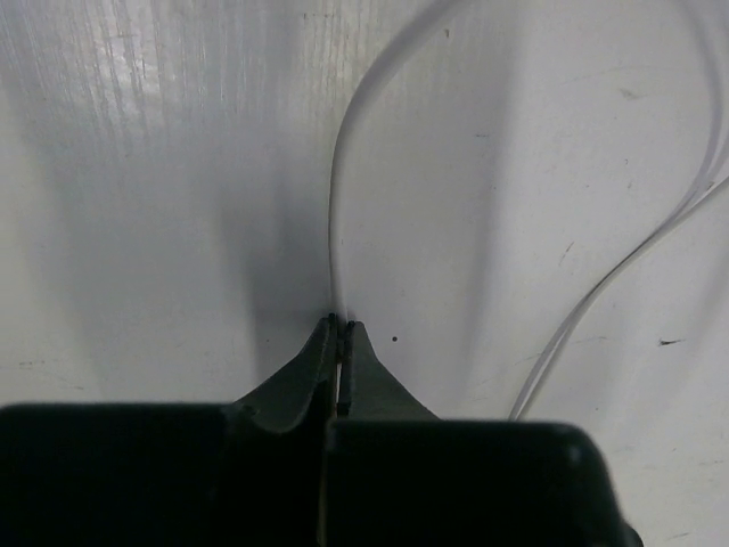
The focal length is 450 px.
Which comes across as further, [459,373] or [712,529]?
[712,529]

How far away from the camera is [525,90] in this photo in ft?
0.43

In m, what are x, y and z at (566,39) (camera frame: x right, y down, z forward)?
(0.058, -0.068, 0.126)

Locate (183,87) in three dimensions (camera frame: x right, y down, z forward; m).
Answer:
(-0.045, -0.048, 0.112)

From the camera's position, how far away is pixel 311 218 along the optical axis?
134mm

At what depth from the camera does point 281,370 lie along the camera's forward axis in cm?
9.8

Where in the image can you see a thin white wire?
(336, 194)

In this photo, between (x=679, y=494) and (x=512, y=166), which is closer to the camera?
(x=512, y=166)

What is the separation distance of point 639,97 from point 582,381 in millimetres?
114

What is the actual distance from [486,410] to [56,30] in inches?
7.37

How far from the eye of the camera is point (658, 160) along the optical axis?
0.15 metres

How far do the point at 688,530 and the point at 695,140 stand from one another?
0.25m

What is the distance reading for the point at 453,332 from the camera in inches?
6.46

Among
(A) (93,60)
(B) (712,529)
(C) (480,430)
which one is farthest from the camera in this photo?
(B) (712,529)

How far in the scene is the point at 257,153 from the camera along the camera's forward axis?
0.12 m

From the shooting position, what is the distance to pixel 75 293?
0.13 m

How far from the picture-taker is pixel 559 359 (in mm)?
182
